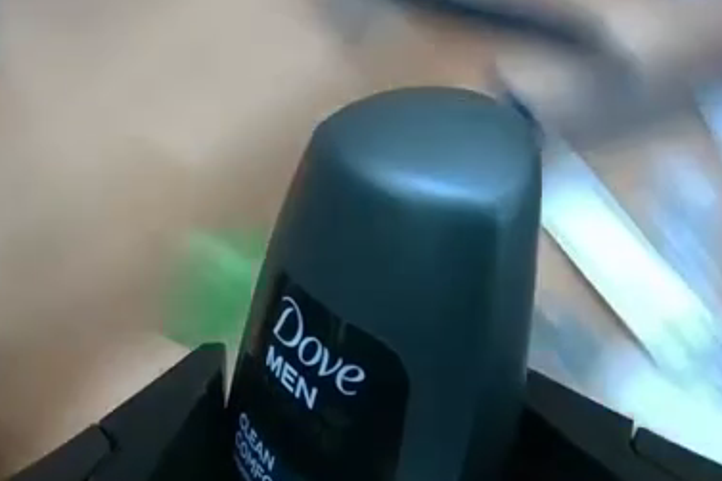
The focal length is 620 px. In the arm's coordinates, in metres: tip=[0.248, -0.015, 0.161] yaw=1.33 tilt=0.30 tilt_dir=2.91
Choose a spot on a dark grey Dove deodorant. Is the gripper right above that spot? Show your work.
Dark grey Dove deodorant: at (389, 336)
Where the gripper would land: (343, 379)
Gap right in the image ~ 0.002 m
Gap up in the image ~ 0.014 m
Image right, in the arm's axes = (cos(yaw), sin(yaw)) = (cos(1.33), sin(1.33)) = (0.238, 0.971)
Image up, in the arm's axes = (-sin(yaw), cos(yaw)) = (-0.971, 0.238)
Move = gap right * image right + gap up * image up = 0.002 * (0.238, 0.971) + 0.014 * (-0.971, 0.238) = (-0.013, 0.005) m
Target = tip + move = (0.248, -0.015) + (-0.013, 0.005) = (0.235, -0.010) m
Distance to move = sqrt((-0.013)**2 + 0.005**2) = 0.014 m
Lined up (within 0.02 m)? 0.014 < 0.02, so yes
